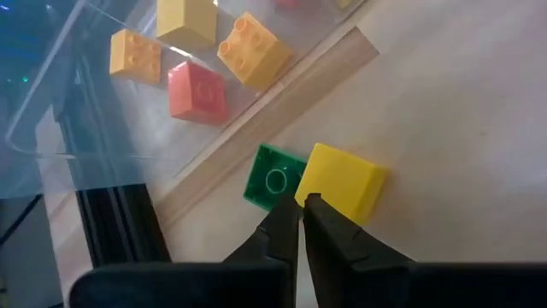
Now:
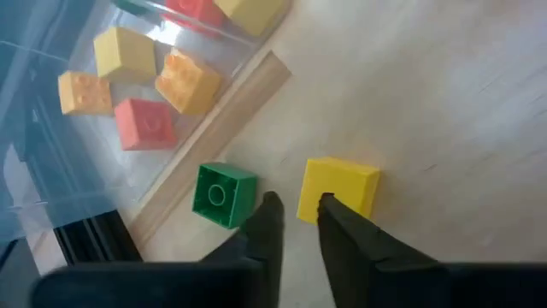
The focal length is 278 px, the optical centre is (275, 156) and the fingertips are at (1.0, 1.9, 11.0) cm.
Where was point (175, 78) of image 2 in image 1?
[243, 44]
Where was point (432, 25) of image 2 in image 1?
out of view
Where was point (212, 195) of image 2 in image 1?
[270, 181]
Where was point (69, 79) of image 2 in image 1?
[123, 37]
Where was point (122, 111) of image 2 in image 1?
[176, 75]
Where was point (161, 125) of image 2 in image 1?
[214, 96]
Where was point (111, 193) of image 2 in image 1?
[144, 164]
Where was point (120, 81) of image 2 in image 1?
[176, 45]
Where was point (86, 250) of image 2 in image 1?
[107, 226]
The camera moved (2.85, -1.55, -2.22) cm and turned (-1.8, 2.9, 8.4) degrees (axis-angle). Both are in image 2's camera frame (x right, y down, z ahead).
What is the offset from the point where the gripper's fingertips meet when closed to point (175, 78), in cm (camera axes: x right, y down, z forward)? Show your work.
Match in image 1: (243, 44)
Lens distortion: small
With the camera's turn undone = (243, 44) rotated by (1.8, -2.9, -8.4) degrees = (211, 40)
Shift in y = 40 - 78 = -38 px
Pixels from centre = 40 - 156 = -116 px
Depth = (focal length * move down - pixels from centre * move ahead) / shift = (278 * (-1.55) - (-116) * (-2.22)) / (-38) = (-430.9 - 257.52) / (-38) = -688.42 / (-38) = 18.1 cm
Right of the camera = (x - centre x) * depth / focal length = (175 - 275) * 18.1 / 278 = -6.5 cm
Down from the camera = (y - centre y) * depth / focal length = (78 - 156) * 18.1 / 278 = -5.1 cm
Offset = (right, down, depth) - fingertips = (-6.5, -5.1, 18.1) - (1.0, 1.9, 11.0) = (-7.5, -7.0, 7.1) cm
Would closing now pinch that exact spot? no
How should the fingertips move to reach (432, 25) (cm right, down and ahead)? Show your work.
Match in image 1: out of view, so can't triangulate
Depth ~ 12.8 cm
Right of the camera = (x - centre x) * depth / focal length = (432 - 275) * 12.8 / 278 = 7.2 cm
Down from the camera = (y - centre y) * depth / focal length = (25 - 156) * 12.8 / 278 = -6.0 cm
Offset = (right, down, depth) - fingertips = (7.2, -6.0, 12.8) - (1.0, 1.9, 11.0) = (6.2, -7.9, 1.8) cm
Would closing now pinch that exact spot? no
